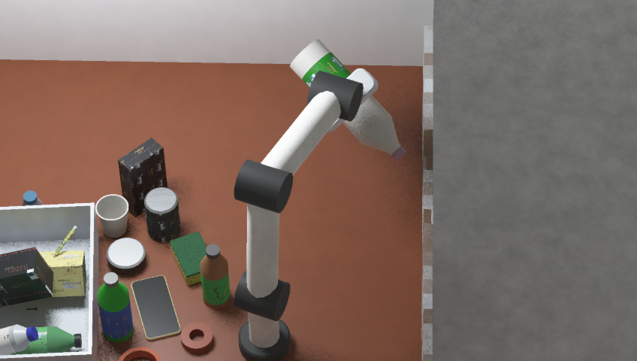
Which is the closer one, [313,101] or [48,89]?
[313,101]

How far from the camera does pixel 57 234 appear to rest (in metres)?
5.022

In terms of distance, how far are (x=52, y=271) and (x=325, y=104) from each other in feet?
2.371

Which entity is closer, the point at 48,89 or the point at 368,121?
the point at 368,121

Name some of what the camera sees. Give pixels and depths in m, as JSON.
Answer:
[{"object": "box", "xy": [142, 174], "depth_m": 4.992}, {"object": "bottle", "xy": [16, 338], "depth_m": 4.720}]

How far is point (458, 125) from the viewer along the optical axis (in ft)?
20.589

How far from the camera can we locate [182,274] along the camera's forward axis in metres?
4.972

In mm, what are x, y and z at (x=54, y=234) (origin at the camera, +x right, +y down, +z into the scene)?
(-583, 119, 5021)

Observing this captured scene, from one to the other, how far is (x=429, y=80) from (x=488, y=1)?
4.857 feet

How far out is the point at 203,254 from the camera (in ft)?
16.290

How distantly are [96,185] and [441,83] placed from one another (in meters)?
1.525

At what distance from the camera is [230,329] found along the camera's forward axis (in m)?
4.885

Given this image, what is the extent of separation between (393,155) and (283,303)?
0.444 metres

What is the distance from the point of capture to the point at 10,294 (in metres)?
4.823

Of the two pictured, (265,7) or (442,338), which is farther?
(442,338)

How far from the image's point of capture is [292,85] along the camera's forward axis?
532.1cm

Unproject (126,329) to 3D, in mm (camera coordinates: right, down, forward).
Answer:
(-409, 318, 4845)

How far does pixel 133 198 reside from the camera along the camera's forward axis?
502.6 centimetres
